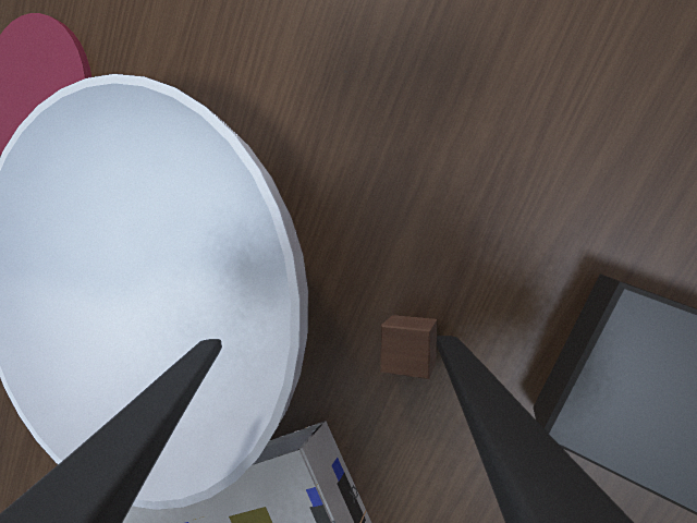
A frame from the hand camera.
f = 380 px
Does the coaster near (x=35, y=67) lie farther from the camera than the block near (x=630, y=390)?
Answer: Yes
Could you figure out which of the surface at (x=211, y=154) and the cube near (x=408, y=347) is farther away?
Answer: Comparing the surface at (x=211, y=154) with the cube near (x=408, y=347), the object at greater depth is the surface at (x=211, y=154).
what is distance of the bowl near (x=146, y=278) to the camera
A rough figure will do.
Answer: The estimated depth of the bowl near (x=146, y=278) from the camera is 190 mm.
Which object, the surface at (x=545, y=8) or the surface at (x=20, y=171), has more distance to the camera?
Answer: Between the surface at (x=20, y=171) and the surface at (x=545, y=8), the one that lies farther from the camera is the surface at (x=20, y=171).
